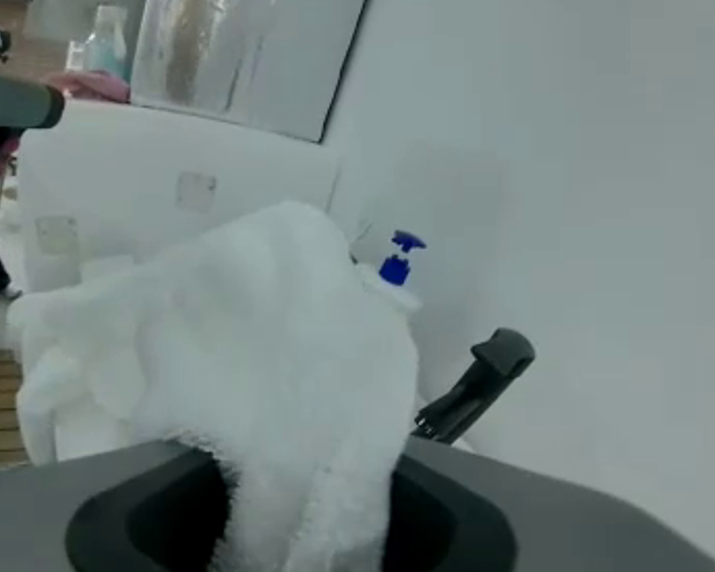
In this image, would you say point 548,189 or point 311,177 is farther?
point 311,177

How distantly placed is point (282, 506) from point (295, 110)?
0.597m

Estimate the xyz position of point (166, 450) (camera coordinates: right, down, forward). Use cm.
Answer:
(-5.0, 4.7, 7.1)

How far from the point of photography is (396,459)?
82 millimetres

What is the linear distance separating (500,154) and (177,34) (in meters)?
0.481

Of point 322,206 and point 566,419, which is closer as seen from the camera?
point 566,419

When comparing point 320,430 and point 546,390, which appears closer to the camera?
point 320,430

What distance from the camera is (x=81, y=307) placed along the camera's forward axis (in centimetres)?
21.0

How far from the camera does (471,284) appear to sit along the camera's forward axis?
41.4 centimetres

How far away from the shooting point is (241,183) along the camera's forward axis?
0.456 metres

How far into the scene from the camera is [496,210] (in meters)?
0.382

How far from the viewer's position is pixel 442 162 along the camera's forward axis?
1.395ft

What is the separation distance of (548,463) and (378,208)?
438 millimetres

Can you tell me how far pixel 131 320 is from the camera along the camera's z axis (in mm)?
239

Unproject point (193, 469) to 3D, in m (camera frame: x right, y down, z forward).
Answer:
(-0.040, 0.048, 0.067)

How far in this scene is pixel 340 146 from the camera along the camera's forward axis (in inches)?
22.03

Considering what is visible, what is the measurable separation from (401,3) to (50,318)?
668 millimetres
